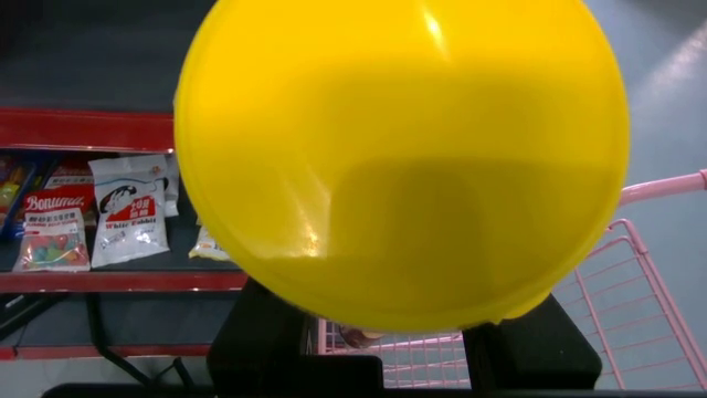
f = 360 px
<question>Find the real distance, not the image one, between the snack bags at pixel x=127, y=211 and point x=24, y=30.
[a] 0.375 m
[b] 0.234 m</question>
<answer>[a] 0.375 m</answer>
<question>Distance from point x=156, y=341 to point x=702, y=276?
[a] 0.959 m
[b] 1.898 m
[c] 1.349 m
[d] 2.669 m</question>
<answer>[b] 1.898 m</answer>
<question>What's the depth to the snack bags at pixel x=127, y=211?
[a] 2.982 m
[b] 0.697 m
[c] 0.337 m
[d] 1.442 m</question>
<answer>[b] 0.697 m</answer>
<question>what is distance of point x=69, y=219 to the camera
[a] 0.681 m
[b] 0.321 m</question>
<answer>[a] 0.681 m</answer>
<question>Say the depth of point x=24, y=30.
[a] 0.392 m
[b] 0.801 m</question>
<answer>[a] 0.392 m</answer>
<question>How far is point x=187, y=378 from where the picture was taken?
[a] 1.004 m
[b] 0.540 m</question>
<answer>[a] 1.004 m</answer>
<question>Estimate the true distance between point x=69, y=219 and point x=661, y=161.
[a] 1.204 m
[b] 4.256 m
[c] 0.641 m
[d] 2.264 m</question>
<answer>[d] 2.264 m</answer>
<question>Depth estimate for point x=702, y=276, please.
[a] 2.063 m
[b] 0.588 m
[c] 0.894 m
[d] 1.358 m</question>
<answer>[d] 1.358 m</answer>
